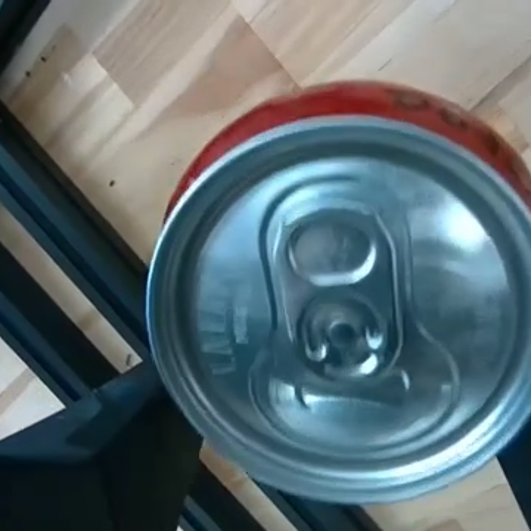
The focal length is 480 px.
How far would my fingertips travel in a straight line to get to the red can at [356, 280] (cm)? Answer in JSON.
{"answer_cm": 4.7}
